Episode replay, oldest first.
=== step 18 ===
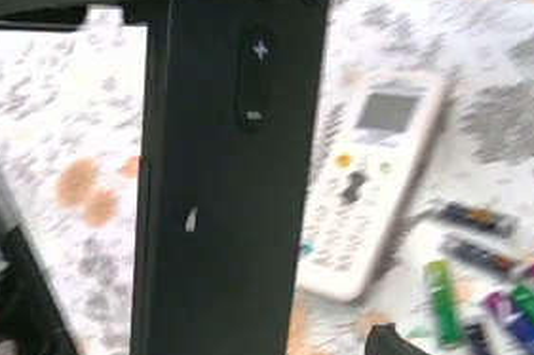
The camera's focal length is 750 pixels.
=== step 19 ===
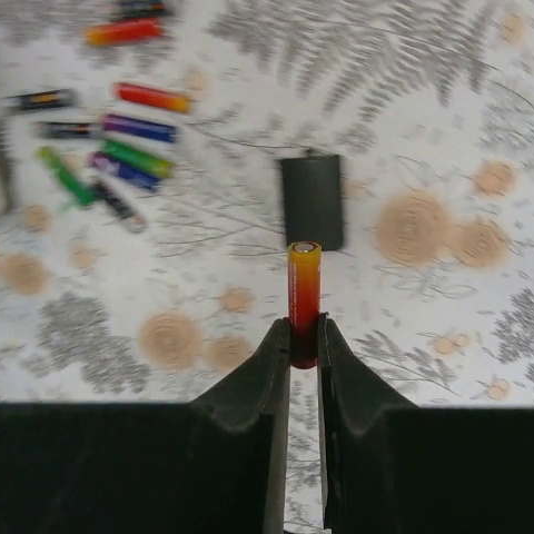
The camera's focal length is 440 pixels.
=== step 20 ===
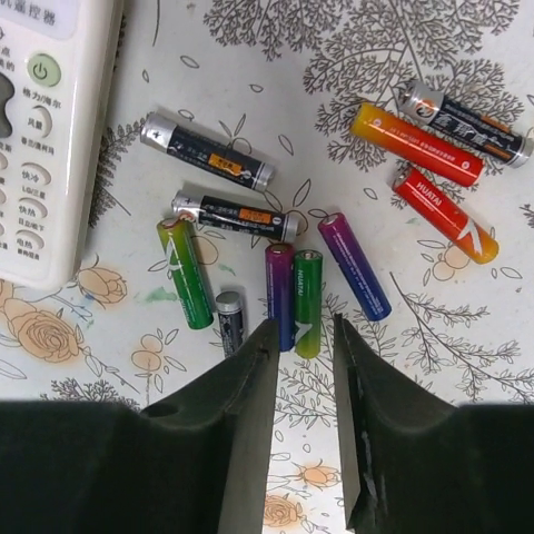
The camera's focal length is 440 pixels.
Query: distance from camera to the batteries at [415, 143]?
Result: Approximately 133mm.
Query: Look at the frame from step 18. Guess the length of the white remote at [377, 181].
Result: Approximately 131mm.
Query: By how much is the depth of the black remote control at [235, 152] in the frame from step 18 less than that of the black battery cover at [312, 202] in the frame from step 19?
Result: 111mm.
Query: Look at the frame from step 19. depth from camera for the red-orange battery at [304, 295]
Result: Approximately 137mm.
